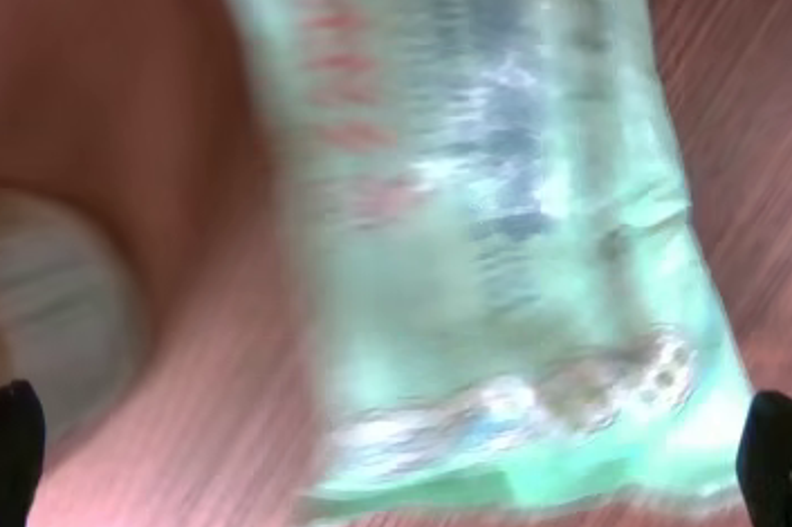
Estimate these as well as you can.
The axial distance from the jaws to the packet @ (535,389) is 4.6 centimeters.
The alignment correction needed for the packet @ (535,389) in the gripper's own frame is 3.0 centimeters right and 3.5 centimeters down.
